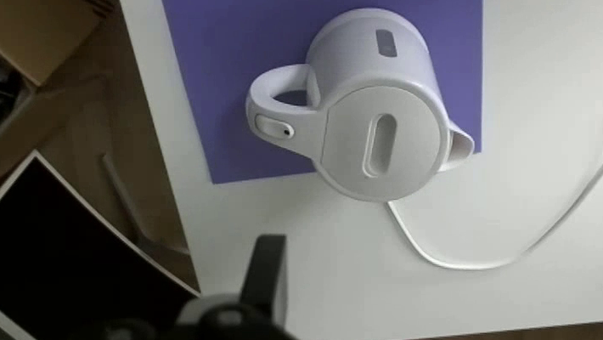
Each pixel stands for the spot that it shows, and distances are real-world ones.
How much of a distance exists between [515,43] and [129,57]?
3.259 feet

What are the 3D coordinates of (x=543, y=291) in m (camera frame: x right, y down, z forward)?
(0.334, 0.167, 0.836)

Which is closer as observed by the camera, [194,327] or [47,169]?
[194,327]

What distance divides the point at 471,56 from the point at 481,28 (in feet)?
0.103

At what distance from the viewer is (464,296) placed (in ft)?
2.773

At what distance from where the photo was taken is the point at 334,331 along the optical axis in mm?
885

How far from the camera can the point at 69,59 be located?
1080 mm

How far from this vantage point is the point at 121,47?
56.19 inches

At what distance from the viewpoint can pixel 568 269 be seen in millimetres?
819

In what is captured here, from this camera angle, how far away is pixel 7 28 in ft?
3.205

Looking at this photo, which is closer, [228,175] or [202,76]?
[202,76]

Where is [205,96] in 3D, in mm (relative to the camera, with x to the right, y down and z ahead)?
(-106, -82, 708)

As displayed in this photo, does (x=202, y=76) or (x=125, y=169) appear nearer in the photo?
(x=202, y=76)

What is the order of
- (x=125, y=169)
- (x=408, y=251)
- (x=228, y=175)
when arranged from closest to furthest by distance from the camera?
1. (x=228, y=175)
2. (x=408, y=251)
3. (x=125, y=169)

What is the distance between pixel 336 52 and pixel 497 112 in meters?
0.237

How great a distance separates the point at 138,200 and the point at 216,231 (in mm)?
875

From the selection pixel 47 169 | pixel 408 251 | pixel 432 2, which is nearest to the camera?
pixel 432 2

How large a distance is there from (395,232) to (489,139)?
168 millimetres

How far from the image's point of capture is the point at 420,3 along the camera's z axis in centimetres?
64.7

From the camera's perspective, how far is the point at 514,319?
2.837 ft

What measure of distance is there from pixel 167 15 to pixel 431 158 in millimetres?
321

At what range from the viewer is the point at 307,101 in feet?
1.967

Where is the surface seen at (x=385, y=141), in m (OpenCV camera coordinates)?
(0.071, -0.024, 0.526)
